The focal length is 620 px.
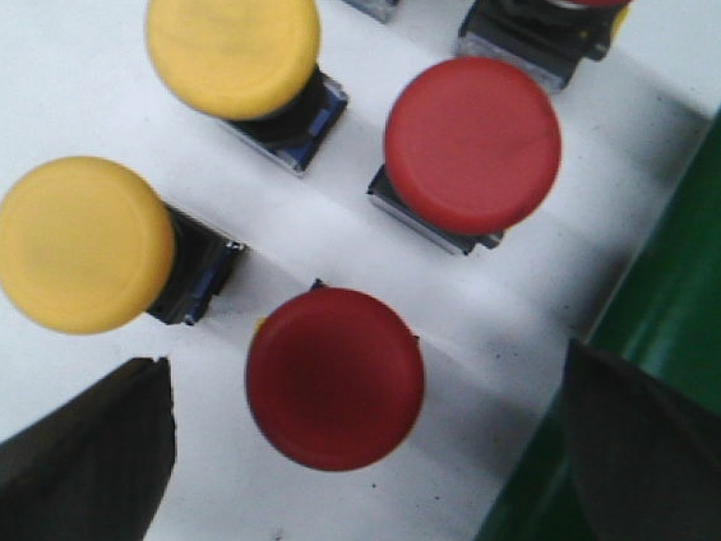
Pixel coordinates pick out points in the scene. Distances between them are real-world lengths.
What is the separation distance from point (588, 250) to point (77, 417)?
6.65 inches

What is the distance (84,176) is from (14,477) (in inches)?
3.13

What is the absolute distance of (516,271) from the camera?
208 millimetres

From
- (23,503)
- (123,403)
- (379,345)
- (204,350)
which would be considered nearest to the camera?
(23,503)

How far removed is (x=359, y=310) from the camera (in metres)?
0.132

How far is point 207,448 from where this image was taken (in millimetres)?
207

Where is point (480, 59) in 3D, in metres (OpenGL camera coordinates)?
(0.026, 0.046, -0.134)

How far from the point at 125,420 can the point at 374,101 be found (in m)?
0.145

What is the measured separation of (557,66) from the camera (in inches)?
7.07

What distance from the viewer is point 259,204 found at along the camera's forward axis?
209 mm

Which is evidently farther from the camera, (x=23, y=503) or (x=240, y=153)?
(x=240, y=153)

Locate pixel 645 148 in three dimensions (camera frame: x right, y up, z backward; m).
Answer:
(0.095, 0.041, -0.208)

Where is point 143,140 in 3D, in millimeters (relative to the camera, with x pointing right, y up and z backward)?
(-73, 43, -210)

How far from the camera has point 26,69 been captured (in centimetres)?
21.1

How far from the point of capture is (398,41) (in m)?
0.210

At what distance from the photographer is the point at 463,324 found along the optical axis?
20.8 cm

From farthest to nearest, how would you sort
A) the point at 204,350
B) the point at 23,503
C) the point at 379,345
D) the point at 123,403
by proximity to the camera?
the point at 204,350 > the point at 379,345 > the point at 123,403 > the point at 23,503

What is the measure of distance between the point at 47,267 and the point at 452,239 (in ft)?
0.339

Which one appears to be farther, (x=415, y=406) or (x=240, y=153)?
(x=240, y=153)

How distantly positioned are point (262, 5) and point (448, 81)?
43mm

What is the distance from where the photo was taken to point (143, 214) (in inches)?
5.24

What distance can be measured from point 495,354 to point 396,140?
9.9cm

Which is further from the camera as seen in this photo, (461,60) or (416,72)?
(416,72)
